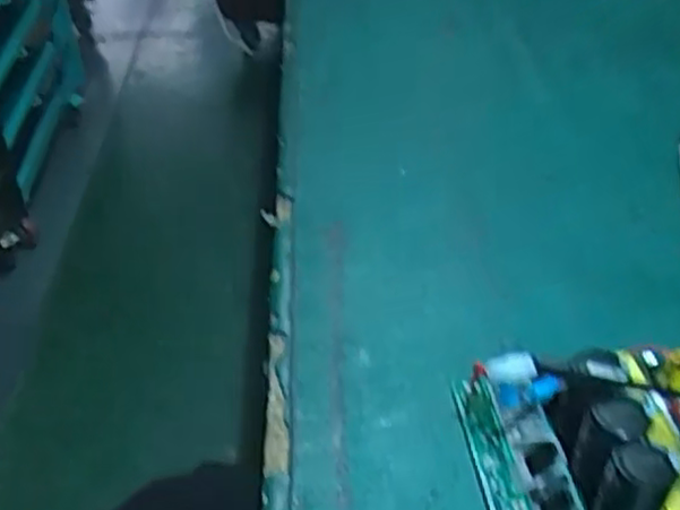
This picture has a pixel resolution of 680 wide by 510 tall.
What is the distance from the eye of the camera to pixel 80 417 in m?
1.540

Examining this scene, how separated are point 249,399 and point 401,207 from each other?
35.64 inches

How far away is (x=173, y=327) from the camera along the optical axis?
1640 mm

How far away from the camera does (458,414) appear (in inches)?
18.12

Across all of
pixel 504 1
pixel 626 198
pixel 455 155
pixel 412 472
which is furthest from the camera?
pixel 504 1

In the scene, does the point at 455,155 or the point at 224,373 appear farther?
the point at 224,373

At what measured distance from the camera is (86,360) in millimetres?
1609

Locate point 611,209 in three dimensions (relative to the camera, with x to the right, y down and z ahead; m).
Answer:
(0.205, -0.033, 0.628)

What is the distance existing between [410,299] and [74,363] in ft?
4.015

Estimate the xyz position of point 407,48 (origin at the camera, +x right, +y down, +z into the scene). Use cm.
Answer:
(10.2, -31.8, 126.1)

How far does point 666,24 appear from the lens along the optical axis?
930 millimetres

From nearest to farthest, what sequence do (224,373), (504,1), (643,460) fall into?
1. (643,460)
2. (504,1)
3. (224,373)

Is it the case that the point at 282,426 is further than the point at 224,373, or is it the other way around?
the point at 224,373

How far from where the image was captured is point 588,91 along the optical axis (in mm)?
809

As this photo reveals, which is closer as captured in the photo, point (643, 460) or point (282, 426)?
point (643, 460)

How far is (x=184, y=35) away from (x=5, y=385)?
1624 mm

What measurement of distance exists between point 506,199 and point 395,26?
0.667m

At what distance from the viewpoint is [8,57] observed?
6.084ft

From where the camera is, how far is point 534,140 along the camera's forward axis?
741 mm

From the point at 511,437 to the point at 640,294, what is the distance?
15.8cm

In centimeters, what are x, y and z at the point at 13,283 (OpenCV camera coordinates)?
(-72.6, 6.2, 170.5)

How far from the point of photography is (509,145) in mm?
739

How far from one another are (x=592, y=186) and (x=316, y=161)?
22.9 centimetres
